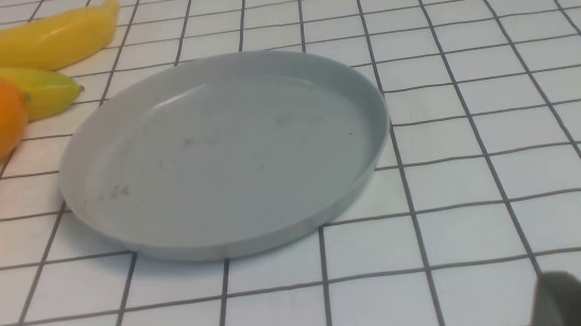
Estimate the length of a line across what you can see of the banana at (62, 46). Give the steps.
Real size: about 3.7 cm
Opposite edges: (54, 16), (68, 65)
Size in pixels = sqrt((68 - 54)^2 + (65 - 16)^2) = 51 px
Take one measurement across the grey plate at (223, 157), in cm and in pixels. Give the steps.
Real size: about 18.7 cm
Opposite edges: (62, 189), (388, 124)
Size in pixels = sqrt((388 - 62)^2 + (189 - 124)^2) = 332 px
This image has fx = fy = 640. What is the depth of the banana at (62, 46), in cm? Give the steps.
Distance = focal length * real size / size in pixels = 640 * 3.7 / 51 = 46.4 cm
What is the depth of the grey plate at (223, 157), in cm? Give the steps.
Distance = focal length * real size / size in pixels = 640 * 18.7 / 332 = 36.0 cm
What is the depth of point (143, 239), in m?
0.340
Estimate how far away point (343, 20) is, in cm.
51.8
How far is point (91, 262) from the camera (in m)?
0.335
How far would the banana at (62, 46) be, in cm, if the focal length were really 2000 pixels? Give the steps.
Distance = focal length * real size / size in pixels = 2000 * 3.7 / 51 = 145.1 cm
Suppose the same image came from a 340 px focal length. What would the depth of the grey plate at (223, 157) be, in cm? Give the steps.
Distance = focal length * real size / size in pixels = 340 * 18.7 / 332 = 19.2 cm
